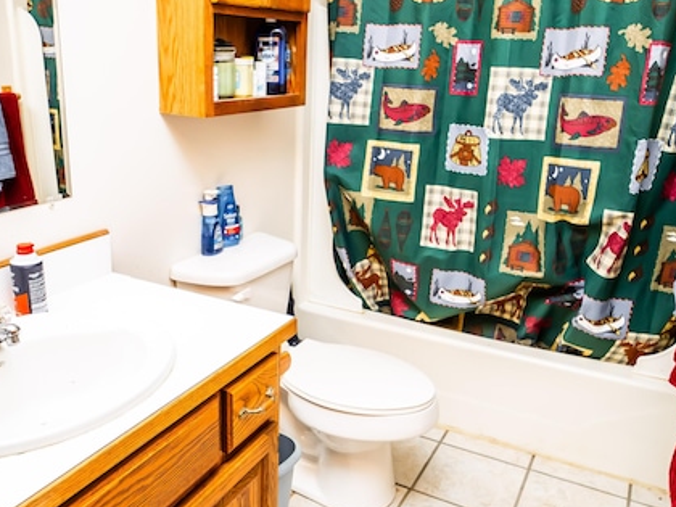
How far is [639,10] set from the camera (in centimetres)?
185

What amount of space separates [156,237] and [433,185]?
93 centimetres

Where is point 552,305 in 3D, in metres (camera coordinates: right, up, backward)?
(0.68, -0.16, -2.17)

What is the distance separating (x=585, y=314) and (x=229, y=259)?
1102 mm

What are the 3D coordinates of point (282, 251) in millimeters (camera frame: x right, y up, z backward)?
(-165, 4, -1956)

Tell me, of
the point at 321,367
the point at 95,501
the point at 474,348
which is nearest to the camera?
the point at 95,501

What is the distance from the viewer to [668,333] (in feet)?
6.79

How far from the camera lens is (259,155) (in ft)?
7.00

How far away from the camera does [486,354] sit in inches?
90.6

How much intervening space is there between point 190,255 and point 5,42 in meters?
0.77

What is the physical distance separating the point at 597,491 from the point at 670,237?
82cm

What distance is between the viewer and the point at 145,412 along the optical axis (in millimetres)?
1002

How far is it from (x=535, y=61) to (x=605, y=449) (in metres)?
1.25

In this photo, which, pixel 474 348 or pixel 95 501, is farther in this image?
pixel 474 348

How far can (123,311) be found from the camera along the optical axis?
53.9 inches

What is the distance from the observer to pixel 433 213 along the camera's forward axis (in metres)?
2.21

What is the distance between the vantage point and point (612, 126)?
1.94m

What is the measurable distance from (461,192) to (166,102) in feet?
3.23

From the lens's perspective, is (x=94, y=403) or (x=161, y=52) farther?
(x=161, y=52)

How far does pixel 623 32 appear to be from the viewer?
188cm

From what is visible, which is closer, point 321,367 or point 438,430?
point 321,367

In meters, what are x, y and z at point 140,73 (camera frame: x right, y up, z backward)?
(-0.48, 0.44, -1.60)

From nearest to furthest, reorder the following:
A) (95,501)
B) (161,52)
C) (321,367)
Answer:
1. (95,501)
2. (161,52)
3. (321,367)
